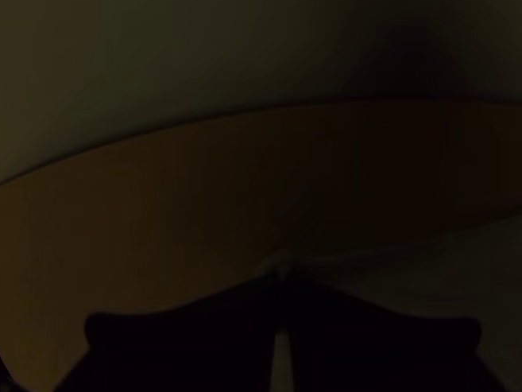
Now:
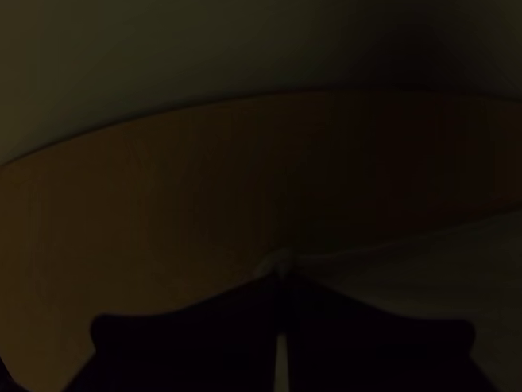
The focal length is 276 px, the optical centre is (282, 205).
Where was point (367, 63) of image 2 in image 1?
[349, 71]
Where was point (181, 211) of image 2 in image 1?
[158, 236]
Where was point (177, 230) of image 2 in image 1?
[155, 255]
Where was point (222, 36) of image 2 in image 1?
[195, 52]
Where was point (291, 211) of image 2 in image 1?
[265, 235]
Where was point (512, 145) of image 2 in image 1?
[505, 150]
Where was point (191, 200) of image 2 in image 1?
[168, 225]
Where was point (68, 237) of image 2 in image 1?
[55, 260]
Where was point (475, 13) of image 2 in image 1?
[462, 11]
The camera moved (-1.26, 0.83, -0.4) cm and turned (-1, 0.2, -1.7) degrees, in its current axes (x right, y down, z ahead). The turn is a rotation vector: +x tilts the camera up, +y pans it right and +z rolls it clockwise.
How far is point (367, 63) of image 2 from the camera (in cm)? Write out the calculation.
Match in image 1: (349, 71)
Lens distortion: too large to triangulate
Depth ≈ 16.8 cm
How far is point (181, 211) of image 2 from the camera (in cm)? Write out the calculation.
Match in image 1: (158, 236)
Lens distortion: too large to triangulate
Depth ≈ 13.3 cm
